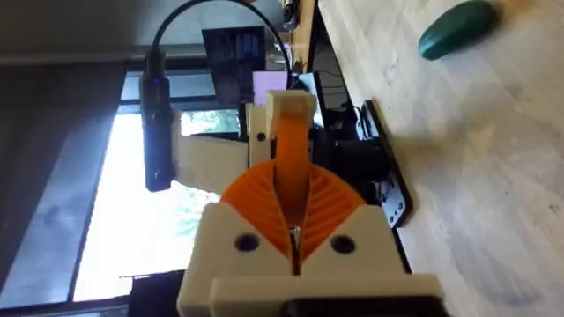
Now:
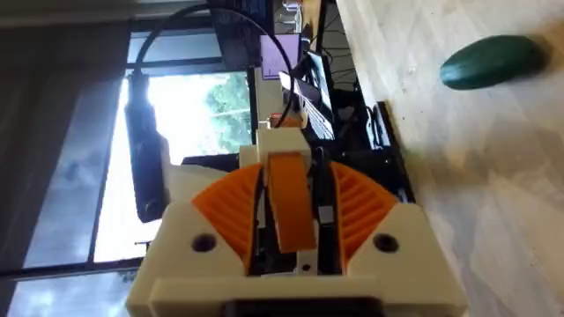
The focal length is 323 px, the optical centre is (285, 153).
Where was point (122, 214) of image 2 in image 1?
[106, 249]
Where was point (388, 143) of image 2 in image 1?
[376, 134]
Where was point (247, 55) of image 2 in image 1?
[239, 92]
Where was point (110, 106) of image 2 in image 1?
[101, 141]
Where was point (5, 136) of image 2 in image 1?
out of view
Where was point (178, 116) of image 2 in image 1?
hidden
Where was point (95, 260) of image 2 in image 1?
[75, 299]
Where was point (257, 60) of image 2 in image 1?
[249, 95]
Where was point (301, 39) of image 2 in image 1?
[291, 75]
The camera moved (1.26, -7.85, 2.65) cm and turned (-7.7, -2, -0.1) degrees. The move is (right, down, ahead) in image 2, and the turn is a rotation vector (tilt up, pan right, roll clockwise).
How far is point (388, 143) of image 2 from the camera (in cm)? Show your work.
In image 1: (376, 134)
Lens distortion: small
Without the rotation = (376, 134) rotated by (7.7, 2, 0.1) degrees = (390, 90)
Shift in y = 90 − 143 = -53 px
Pixels from centre = 90 − 153 = -63 px
Depth = (focal length × move down − pixels from centre × move ahead) ÷ shift = (323 × (-7.85) − (-63) × 2.65) ÷ (-53) = (-2535.55 − (-166.95)) ÷ (-53) = -2368.6 ÷ (-53) = 44.7 cm
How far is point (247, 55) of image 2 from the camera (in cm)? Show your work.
In image 1: (239, 92)
Lens distortion: small
Without the rotation = (239, 92) rotated by (7.7, 2, 0.1) degrees = (249, 46)
Shift in y = 46 − 55 = -9 px, too small to triangulate
Depth by eye ≈ 209.8 cm
